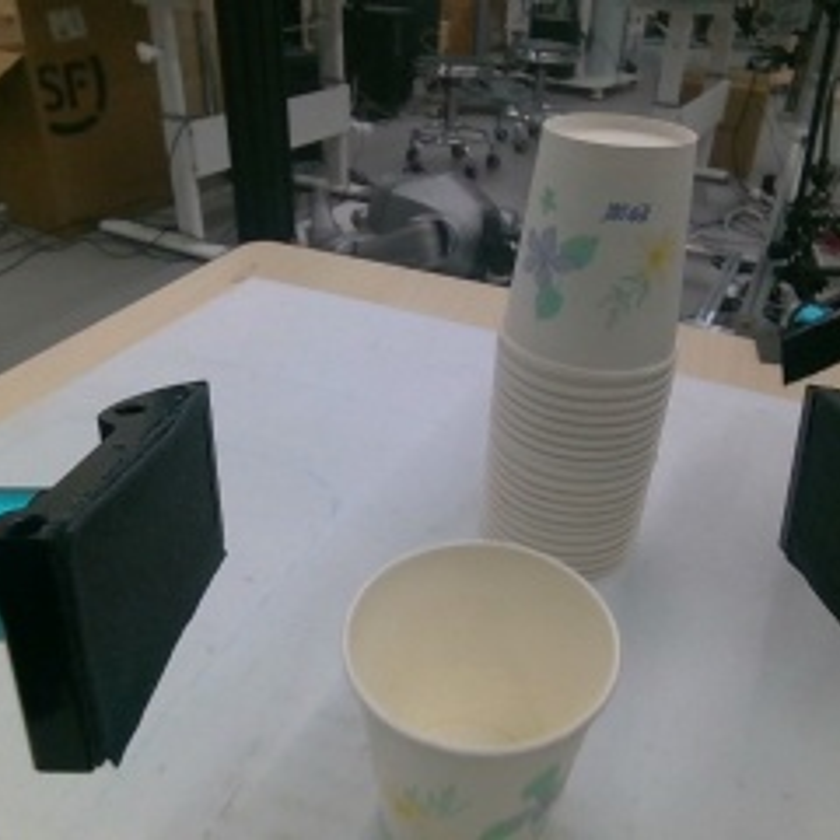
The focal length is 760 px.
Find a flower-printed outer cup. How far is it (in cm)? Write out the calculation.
Location: (596, 281)
Edges: (584, 364), (622, 118)
Size in pixels = sqrt((622 - 584)^2 + (364 - 118)^2) = 249 px
Real size ≈ 8.7 cm
Distance from the camera = focal length * real size / size in pixels = 760 * 8.7 / 249 = 26.6 cm
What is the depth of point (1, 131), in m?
2.216
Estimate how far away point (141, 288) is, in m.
2.037
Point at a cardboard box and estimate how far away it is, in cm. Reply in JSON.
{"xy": [64, 85], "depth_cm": 213.6}
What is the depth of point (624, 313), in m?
0.266
